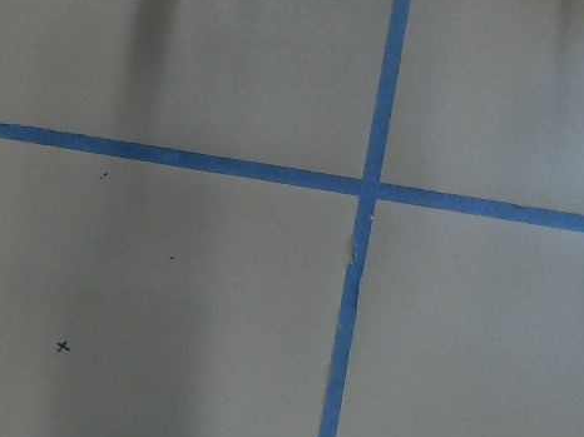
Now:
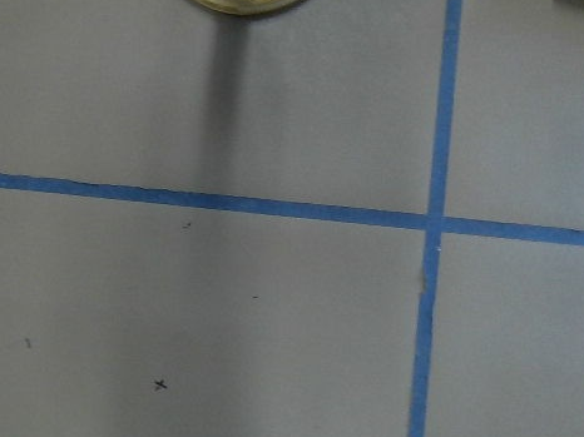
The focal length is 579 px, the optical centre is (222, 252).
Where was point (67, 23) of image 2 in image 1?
out of view
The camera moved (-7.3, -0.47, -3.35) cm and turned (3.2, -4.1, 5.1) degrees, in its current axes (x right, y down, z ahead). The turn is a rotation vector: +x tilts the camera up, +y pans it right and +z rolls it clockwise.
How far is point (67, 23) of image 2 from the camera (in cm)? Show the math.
Same point in image 1: out of view, so can't triangulate
Depth: about 41.5 cm
